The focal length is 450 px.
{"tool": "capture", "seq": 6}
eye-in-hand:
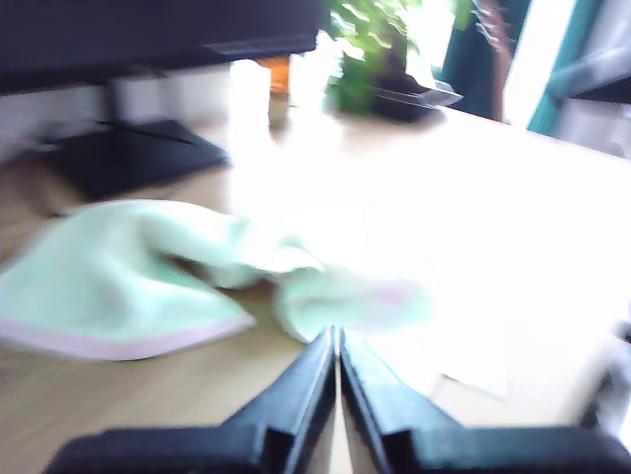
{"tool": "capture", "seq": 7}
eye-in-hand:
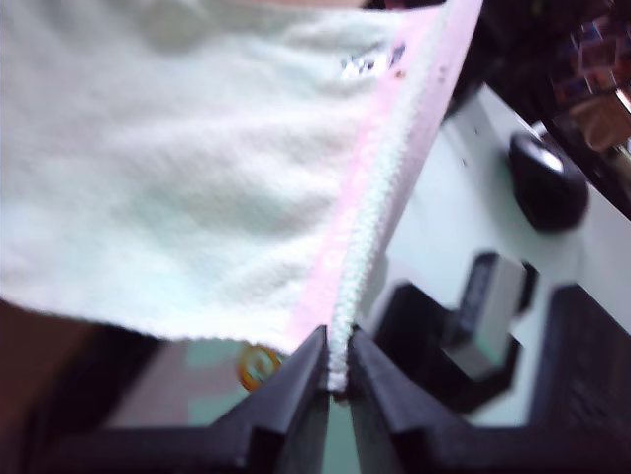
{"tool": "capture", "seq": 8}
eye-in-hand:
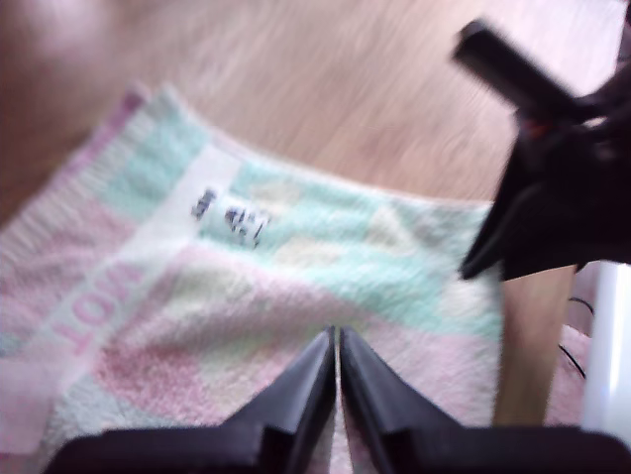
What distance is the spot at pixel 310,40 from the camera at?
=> Approx. 347 mm
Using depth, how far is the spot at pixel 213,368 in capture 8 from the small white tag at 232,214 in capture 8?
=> Approx. 84 mm
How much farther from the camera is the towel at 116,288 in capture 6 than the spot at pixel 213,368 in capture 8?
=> 144 mm
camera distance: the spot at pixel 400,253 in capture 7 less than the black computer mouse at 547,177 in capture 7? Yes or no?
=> Yes
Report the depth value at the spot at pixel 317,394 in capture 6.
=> Approx. 93 mm
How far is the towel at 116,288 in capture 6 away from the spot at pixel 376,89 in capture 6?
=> Approx. 597 mm
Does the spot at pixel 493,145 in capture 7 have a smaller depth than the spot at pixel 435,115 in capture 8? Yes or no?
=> No
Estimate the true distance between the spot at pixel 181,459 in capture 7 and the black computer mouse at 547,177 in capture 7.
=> Approx. 495 mm
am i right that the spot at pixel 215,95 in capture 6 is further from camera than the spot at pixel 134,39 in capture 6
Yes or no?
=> Yes
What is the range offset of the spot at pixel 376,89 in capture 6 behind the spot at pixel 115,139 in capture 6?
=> Approx. 234 mm
